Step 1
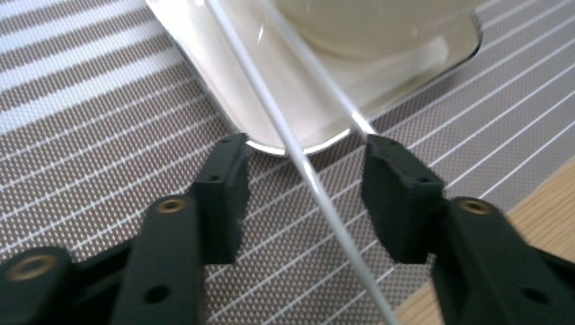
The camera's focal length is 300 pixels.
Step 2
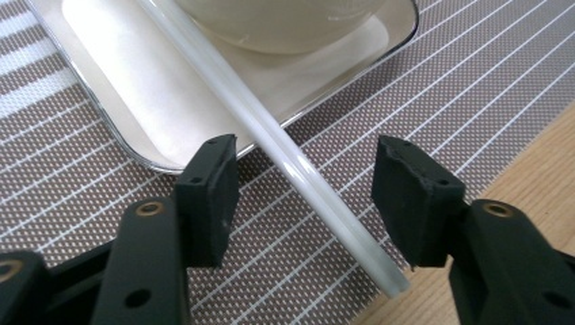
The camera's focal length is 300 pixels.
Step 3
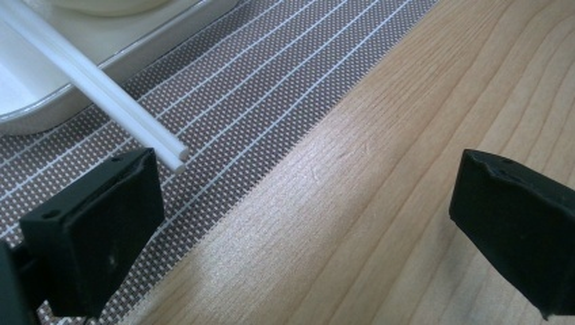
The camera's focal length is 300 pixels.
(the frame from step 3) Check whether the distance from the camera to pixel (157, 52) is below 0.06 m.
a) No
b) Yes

a

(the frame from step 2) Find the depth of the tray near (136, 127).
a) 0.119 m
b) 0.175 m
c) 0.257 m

a

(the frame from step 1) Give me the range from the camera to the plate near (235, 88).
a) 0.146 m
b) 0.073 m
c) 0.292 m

a

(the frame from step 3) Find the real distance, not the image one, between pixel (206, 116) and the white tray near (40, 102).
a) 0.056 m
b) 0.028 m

a

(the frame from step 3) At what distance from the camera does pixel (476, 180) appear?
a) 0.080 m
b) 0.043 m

a

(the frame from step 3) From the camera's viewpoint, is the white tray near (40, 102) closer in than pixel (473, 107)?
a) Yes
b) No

a

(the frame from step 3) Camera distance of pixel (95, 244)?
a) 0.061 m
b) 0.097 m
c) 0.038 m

a

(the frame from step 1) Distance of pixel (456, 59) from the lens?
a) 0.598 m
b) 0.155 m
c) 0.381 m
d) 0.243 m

b

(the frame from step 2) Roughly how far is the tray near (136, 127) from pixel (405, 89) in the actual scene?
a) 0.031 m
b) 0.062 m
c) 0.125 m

c

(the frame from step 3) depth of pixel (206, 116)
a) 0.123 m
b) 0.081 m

a

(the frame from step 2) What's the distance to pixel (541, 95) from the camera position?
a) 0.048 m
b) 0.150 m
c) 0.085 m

b

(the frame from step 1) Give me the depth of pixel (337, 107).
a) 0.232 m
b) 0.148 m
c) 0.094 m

b

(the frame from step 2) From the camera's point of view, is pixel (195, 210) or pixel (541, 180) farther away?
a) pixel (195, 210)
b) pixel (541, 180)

b

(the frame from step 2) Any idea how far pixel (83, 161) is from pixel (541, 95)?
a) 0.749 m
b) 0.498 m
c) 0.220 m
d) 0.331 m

c

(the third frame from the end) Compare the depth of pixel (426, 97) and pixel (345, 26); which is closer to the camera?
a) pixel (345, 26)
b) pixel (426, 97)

a

